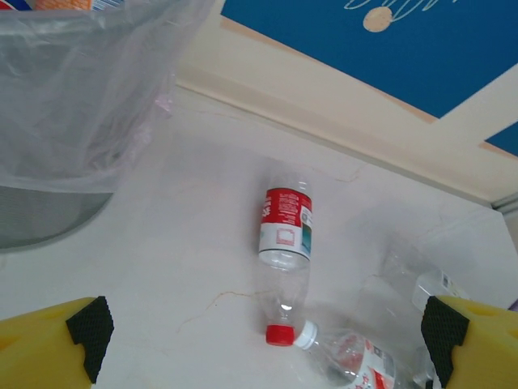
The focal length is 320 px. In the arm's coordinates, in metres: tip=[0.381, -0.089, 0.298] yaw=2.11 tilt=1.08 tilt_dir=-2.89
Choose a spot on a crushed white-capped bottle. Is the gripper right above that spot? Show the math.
Crushed white-capped bottle: pixel (356, 361)
Going straight down, the gripper lands at: (132, 368)
Gap right in the picture ≈ 0.234 m
Gap up in the picture ≈ 0.010 m
Picture right, in the arm's axes = (cos(yaw), sin(yaw)) = (cos(2.11), sin(2.11)) = (-0.513, 0.858)
Picture up, in the arm's axes = (-sin(yaw), cos(yaw)) = (-0.858, -0.513)
Move = gap right × picture right + gap up × picture up = 0.234 × (-0.513, 0.858) + 0.010 × (-0.858, -0.513) = (-0.129, 0.196) m
Goal = tip + move = (0.381, -0.089) + (-0.129, 0.196) = (0.252, 0.107) m
Length of the move = √((-0.129)² + 0.196²) = 0.235 m
Lined up (within 0.02 m)? 0.235 ≥ 0.02, so no
